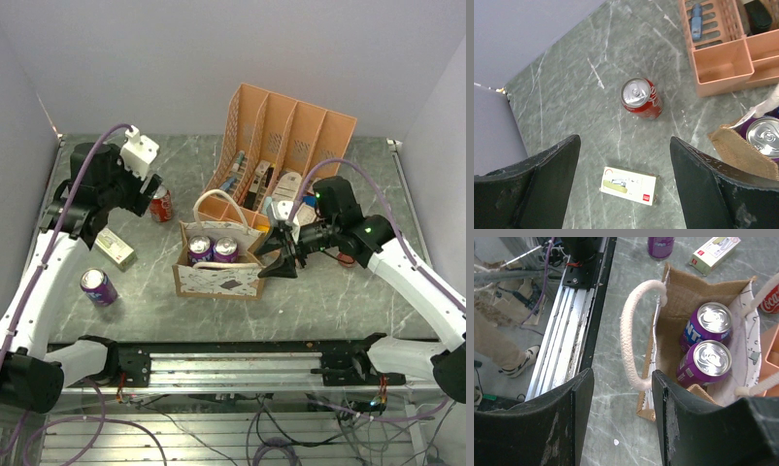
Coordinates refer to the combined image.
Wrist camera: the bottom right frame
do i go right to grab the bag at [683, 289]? Yes.
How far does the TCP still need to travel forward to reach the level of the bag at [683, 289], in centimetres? 17.9
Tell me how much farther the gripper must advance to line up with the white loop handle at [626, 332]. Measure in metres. 0.024
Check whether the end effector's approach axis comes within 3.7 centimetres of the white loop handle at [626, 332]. Yes.
